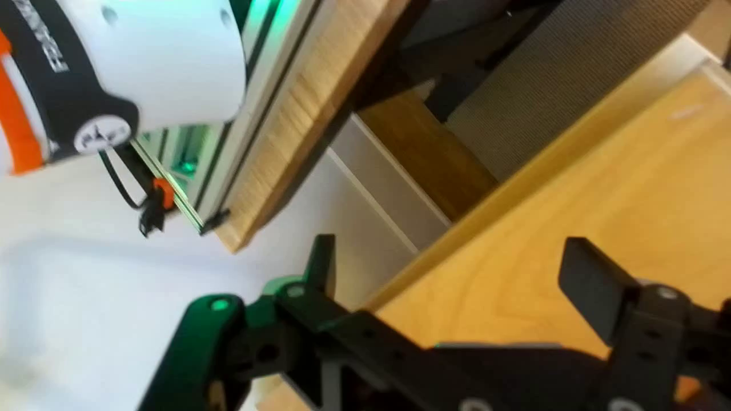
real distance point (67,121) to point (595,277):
30.4 cm.
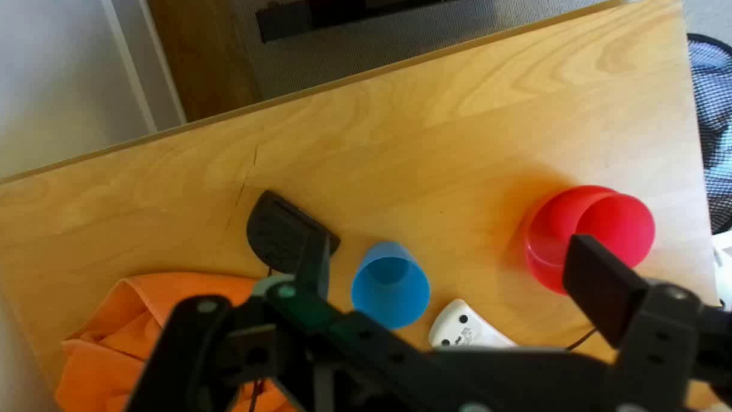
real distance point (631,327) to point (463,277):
42.2 cm.
